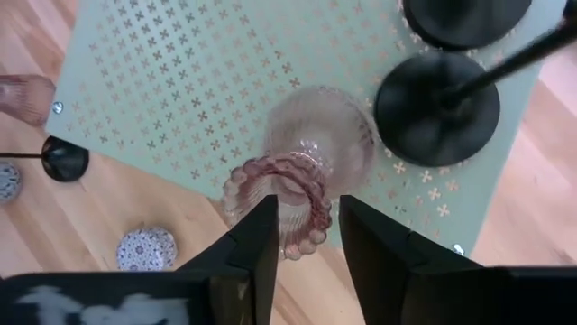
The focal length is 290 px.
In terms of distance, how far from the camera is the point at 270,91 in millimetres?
196

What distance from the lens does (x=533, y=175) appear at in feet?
0.93

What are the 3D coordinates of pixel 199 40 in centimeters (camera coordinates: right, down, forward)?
(-6.2, -8.5, 20.6)

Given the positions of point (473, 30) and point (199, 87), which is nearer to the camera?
point (473, 30)

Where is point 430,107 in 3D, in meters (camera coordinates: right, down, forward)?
(0.079, -0.029, 0.161)

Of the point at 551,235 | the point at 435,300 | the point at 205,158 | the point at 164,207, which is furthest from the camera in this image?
the point at 164,207

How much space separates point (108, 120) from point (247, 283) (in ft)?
0.71

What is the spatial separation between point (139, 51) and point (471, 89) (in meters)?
0.21

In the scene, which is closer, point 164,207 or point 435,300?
point 435,300

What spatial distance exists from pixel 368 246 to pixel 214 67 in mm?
169

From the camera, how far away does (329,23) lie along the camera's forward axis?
189 mm

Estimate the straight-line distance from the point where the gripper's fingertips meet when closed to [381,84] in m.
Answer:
0.10

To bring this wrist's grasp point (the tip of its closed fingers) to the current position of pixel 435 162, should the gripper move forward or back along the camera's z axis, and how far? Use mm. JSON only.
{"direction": "forward", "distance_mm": 60}

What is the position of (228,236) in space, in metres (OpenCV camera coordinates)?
(-0.015, 0.019, 0.073)

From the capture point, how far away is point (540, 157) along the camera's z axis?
283 mm

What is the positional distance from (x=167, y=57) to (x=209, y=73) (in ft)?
0.12

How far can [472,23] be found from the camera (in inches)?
6.30

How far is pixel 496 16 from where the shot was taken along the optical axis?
15.7 centimetres

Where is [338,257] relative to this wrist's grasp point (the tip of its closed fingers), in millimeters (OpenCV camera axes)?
(46, 88, 213)

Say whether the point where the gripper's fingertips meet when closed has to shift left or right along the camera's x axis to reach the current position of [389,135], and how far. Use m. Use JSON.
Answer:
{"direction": "right", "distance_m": 0.049}

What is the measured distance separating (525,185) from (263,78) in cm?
27.6

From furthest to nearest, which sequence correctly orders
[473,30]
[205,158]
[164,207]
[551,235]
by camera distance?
1. [164,207]
2. [551,235]
3. [205,158]
4. [473,30]

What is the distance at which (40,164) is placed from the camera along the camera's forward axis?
1.311 ft

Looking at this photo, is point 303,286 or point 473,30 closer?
point 473,30

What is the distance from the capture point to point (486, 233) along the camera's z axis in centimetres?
29.3

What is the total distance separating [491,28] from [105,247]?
1.486 feet

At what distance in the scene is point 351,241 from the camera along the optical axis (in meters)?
0.09
